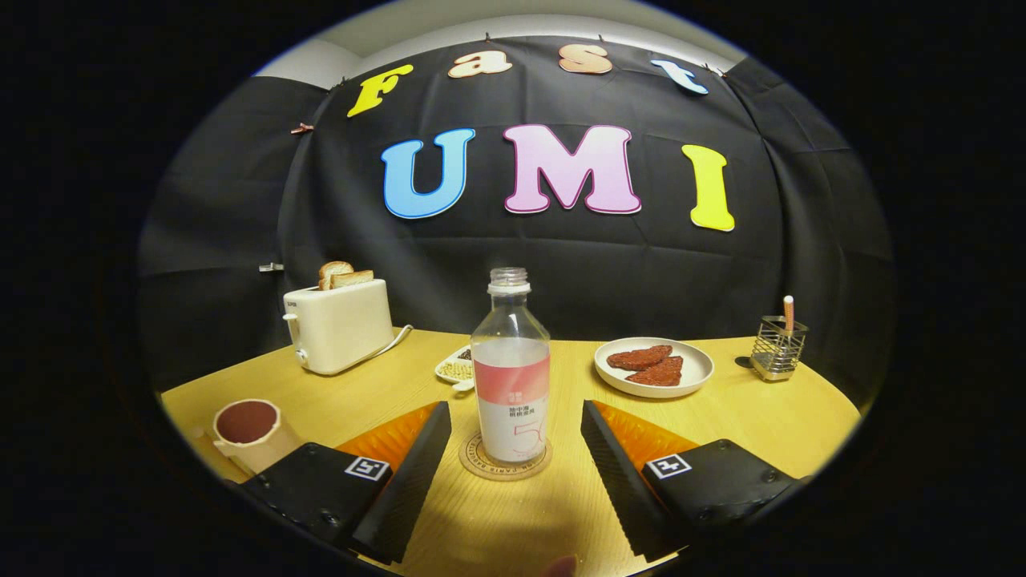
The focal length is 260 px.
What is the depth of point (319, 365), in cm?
35.4
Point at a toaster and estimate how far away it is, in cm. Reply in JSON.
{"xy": [340, 319], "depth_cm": 39.3}
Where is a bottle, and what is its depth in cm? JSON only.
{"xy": [510, 335], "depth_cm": 16.1}
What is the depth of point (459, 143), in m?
0.61
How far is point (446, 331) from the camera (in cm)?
73.5
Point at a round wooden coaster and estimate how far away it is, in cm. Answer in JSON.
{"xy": [500, 471], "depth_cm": 17.1}
